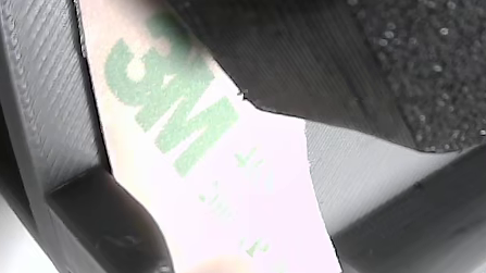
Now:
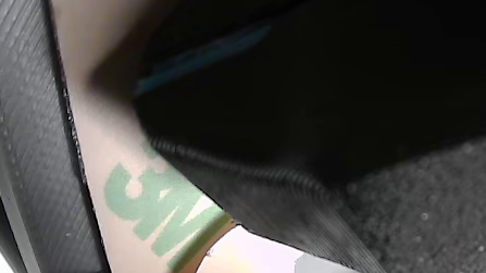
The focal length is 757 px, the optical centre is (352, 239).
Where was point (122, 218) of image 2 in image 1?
[123, 102]
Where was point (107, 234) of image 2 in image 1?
[105, 118]
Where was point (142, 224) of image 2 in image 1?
[145, 112]
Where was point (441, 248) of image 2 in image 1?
[462, 87]
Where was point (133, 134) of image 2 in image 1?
[137, 7]
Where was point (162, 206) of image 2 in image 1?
[166, 93]
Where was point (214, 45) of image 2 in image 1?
out of view
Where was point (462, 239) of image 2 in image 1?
[484, 76]
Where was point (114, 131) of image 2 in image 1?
[117, 1]
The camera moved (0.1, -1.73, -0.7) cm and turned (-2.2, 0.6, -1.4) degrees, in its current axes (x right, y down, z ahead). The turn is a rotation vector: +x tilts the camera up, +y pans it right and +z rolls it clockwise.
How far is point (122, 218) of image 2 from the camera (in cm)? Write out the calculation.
Match in image 1: (123, 102)
Lens distortion: too large to triangulate
Estimated depth ≈ 8.9 cm
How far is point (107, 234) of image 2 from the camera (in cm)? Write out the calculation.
Match in image 1: (105, 118)
Lens distortion: too large to triangulate
Estimated depth ≈ 8.9 cm
